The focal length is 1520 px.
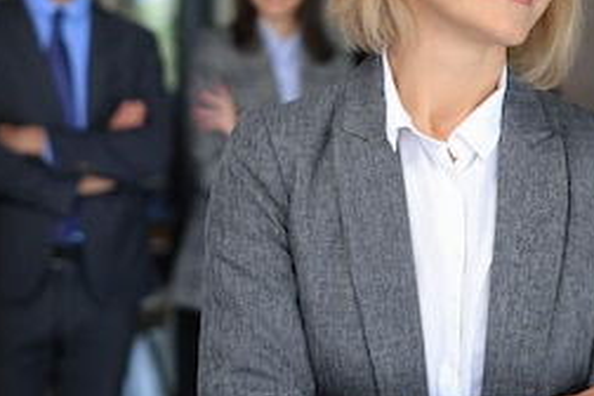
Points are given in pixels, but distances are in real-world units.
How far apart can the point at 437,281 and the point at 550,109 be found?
0.28m

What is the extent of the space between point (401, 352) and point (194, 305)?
3.06 meters

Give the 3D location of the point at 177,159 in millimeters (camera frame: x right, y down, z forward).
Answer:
(-448, -146, 5715)

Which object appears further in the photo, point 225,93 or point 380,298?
point 225,93

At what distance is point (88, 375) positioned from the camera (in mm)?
4141

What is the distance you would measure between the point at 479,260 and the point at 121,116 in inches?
105

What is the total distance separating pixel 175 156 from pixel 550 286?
4.08 meters

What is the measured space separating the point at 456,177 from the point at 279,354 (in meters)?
0.30

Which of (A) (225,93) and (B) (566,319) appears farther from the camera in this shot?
(A) (225,93)

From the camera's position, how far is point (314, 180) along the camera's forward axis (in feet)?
5.77

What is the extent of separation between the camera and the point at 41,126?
14.0ft

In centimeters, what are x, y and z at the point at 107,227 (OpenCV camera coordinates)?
(-53, 8, 423)

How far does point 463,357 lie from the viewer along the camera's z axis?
1.74m

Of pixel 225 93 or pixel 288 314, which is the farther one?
pixel 225 93

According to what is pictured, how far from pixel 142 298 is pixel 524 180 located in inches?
107

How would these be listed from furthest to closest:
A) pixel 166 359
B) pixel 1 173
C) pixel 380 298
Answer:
pixel 166 359
pixel 1 173
pixel 380 298

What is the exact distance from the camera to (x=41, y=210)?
13.6 feet

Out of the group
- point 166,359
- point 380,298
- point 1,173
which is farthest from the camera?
point 166,359

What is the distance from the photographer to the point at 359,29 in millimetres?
1836

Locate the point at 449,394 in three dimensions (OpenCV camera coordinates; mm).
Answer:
(171, 221, 1727)

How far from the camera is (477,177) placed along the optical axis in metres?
1.80

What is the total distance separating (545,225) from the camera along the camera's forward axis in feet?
5.72

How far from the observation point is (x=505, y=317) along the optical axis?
171 cm
